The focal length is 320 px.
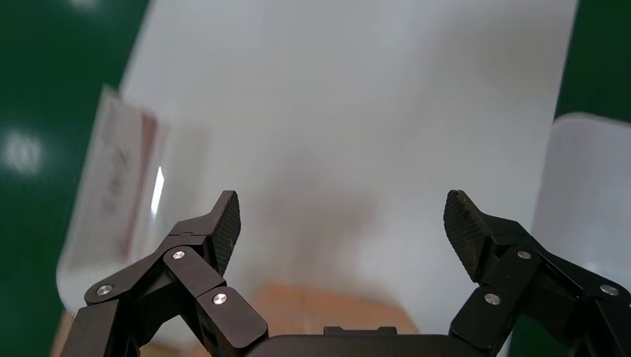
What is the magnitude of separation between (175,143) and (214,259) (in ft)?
0.939

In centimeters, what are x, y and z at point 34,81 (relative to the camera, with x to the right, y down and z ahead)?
(-32.3, -11.6, 36.8)

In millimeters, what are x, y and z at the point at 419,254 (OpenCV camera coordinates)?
(121, 85, 381)

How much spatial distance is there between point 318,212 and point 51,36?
37.2 cm

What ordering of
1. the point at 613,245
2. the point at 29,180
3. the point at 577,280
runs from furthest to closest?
the point at 613,245 > the point at 29,180 > the point at 577,280

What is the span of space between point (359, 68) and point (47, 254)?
41.4 cm

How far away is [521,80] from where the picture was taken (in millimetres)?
402

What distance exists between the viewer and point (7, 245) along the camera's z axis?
354 mm

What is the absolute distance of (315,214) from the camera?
1.236ft

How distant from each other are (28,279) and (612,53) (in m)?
0.748

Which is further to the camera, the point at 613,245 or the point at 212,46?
the point at 613,245

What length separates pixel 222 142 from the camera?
373mm

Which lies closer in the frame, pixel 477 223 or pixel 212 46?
pixel 477 223

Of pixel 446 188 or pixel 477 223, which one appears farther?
pixel 446 188

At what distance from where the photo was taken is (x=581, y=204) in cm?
68.0

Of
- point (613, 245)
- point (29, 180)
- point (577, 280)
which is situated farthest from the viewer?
point (613, 245)

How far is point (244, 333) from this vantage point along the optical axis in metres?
0.075

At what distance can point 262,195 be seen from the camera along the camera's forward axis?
0.373m

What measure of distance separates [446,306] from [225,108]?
0.346 m

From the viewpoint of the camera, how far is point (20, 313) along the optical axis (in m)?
0.351

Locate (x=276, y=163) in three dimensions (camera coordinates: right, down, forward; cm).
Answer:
(-4.6, -2.1, 37.6)

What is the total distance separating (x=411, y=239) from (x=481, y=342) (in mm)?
321

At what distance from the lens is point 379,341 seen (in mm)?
72
